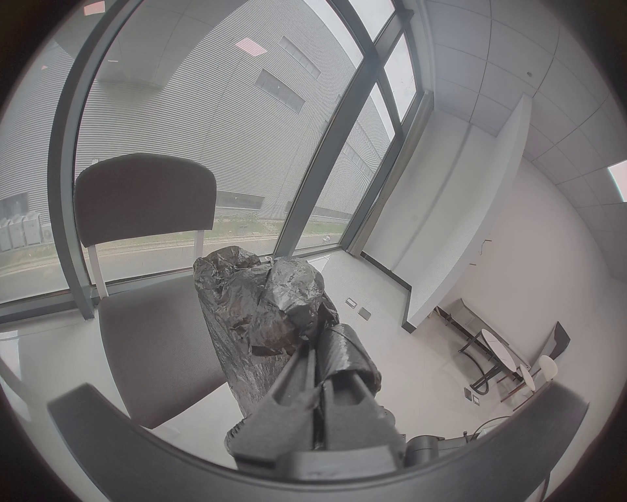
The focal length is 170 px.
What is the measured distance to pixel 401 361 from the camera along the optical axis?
3.749ft

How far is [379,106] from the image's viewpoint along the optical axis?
1.411 meters

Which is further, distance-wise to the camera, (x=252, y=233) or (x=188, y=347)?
(x=252, y=233)

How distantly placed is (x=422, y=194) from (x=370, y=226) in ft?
3.255

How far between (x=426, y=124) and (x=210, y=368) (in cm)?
343.5

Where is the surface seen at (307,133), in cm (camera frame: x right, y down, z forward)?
(-3.9, -85.8, 107.4)

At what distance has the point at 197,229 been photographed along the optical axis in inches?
18.25

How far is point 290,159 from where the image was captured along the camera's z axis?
1.116 meters

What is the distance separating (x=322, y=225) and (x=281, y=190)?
2.901 ft

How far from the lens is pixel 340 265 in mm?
2244

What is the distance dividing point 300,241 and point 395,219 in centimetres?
171.0

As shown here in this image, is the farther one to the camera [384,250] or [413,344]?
[384,250]

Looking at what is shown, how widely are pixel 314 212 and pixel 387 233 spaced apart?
1.570 m

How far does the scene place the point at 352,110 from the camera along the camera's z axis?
1.039 meters

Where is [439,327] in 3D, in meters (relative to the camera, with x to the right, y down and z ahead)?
(1.775, 1.061, 1.913)

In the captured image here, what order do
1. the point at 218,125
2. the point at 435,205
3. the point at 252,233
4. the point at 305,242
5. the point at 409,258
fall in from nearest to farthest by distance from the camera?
1. the point at 218,125
2. the point at 252,233
3. the point at 305,242
4. the point at 435,205
5. the point at 409,258

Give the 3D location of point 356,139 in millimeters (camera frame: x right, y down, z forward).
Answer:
(447, -1152, 1498)

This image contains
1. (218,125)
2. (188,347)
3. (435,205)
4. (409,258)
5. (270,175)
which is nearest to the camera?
(188,347)

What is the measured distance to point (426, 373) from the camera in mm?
1101

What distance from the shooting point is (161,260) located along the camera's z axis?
78.3 centimetres

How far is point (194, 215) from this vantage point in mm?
426

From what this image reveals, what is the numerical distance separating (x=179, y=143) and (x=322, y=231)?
68.04 inches

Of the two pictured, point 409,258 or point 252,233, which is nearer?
point 252,233
